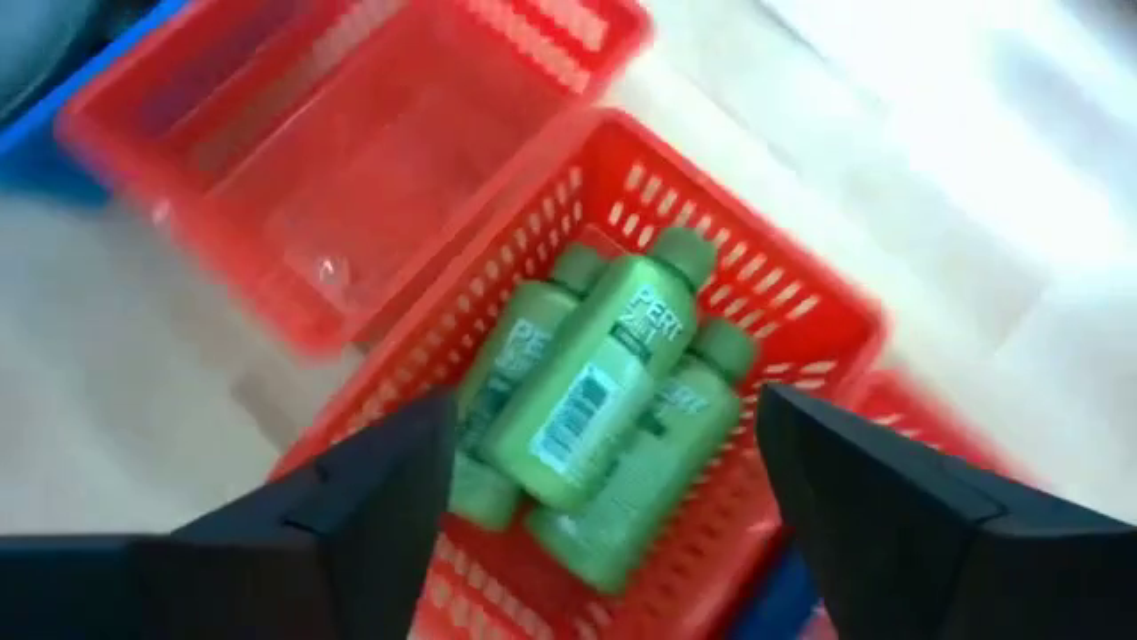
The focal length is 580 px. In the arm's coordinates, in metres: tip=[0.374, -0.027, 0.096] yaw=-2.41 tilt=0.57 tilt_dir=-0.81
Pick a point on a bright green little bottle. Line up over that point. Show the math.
Bright green little bottle: pixel (542, 303)
Where the gripper would land: (606, 429)
Gap right in the image: about -0.021 m
Gap up in the image: about 0.041 m
Image right, in the arm's axes = (cos(yaw), sin(yaw)) = (cos(-2.41), sin(-2.41)) = (-0.744, -0.668)
Image up, in the arm's axes = (-sin(yaw), cos(yaw)) = (0.668, -0.744)
Move = gap right * image right + gap up * image up = -0.021 * (-0.744, -0.668) + 0.041 * (0.668, -0.744) = (0.043, -0.016) m
Goal = tip + move = (0.374, -0.027) + (0.043, -0.016) = (0.417, -0.043) m
Length of the move = sqrt(0.043^2 + (-0.016)^2) = 0.046 m
Lined up before the move (within 0.02 m)? 0.046 >= 0.02, so no
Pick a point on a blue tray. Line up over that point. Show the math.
Blue tray: pixel (41, 169)
Where the gripper would land: (606, 429)
Gap right in the image: about -0.181 m
Gap up in the image: about 0.081 m
Image right, in the arm's axes = (cos(yaw), sin(yaw)) = (cos(-2.41), sin(-2.41)) = (-0.744, -0.668)
Image up, in the arm's axes = (-sin(yaw), cos(yaw)) = (0.668, -0.744)
Move = gap right * image right + gap up * image up = -0.181 * (-0.744, -0.668) + 0.081 * (0.668, -0.744) = (0.189, 0.061) m
Goal = tip + move = (0.374, -0.027) + (0.189, 0.061) = (0.563, 0.034) m
Length of the move = sqrt(0.189^2 + 0.061^2) = 0.199 m
Lined up before the move (within 0.02 m)? 0.199 >= 0.02, so no
